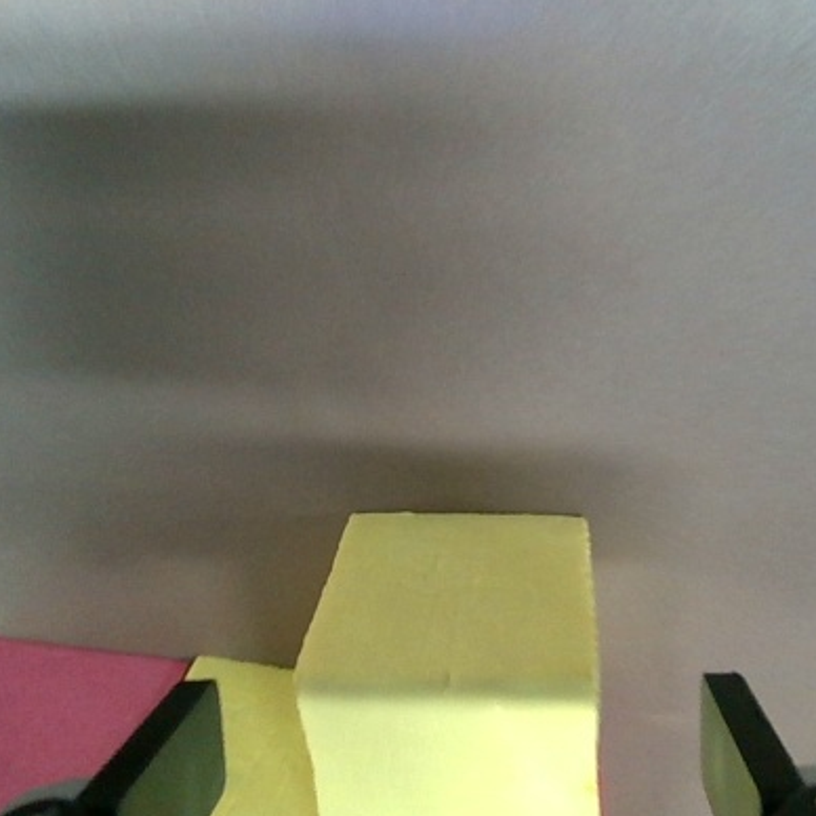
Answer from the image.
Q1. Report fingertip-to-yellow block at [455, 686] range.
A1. 6 millimeters

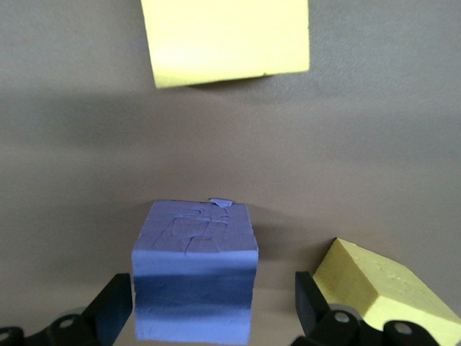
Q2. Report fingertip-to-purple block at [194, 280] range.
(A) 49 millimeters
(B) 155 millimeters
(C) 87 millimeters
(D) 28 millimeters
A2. D

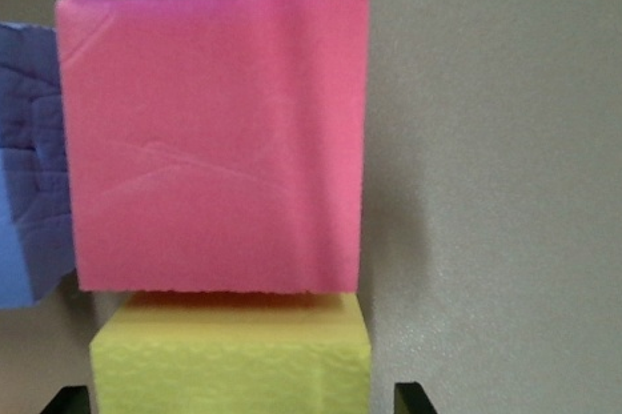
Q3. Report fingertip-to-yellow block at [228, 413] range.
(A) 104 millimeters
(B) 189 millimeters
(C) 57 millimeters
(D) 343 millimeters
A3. C

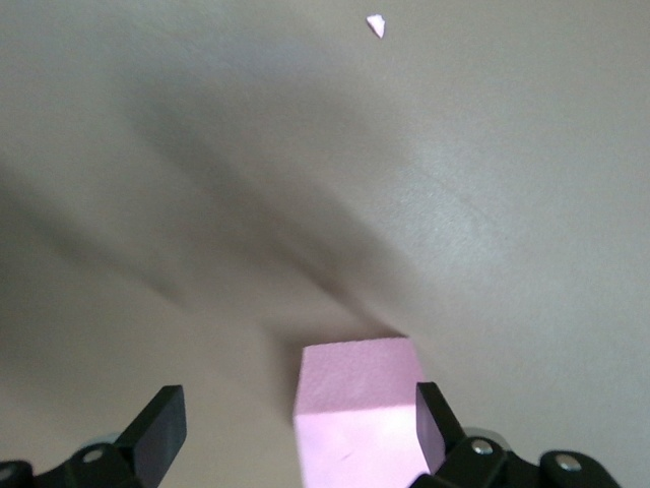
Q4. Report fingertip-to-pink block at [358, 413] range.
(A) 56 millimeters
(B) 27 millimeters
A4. B

